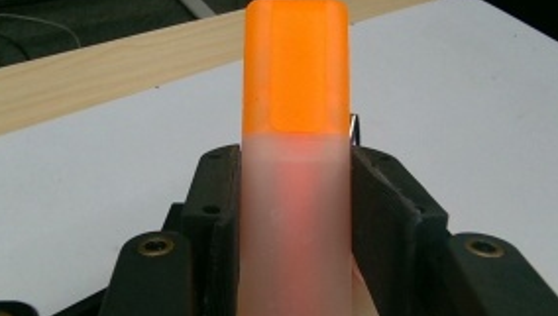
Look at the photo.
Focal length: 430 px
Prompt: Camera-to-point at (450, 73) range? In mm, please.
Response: 378

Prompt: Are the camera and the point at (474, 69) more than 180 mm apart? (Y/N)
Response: Y

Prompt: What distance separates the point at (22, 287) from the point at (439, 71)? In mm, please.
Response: 346

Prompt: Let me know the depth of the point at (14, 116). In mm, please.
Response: 292

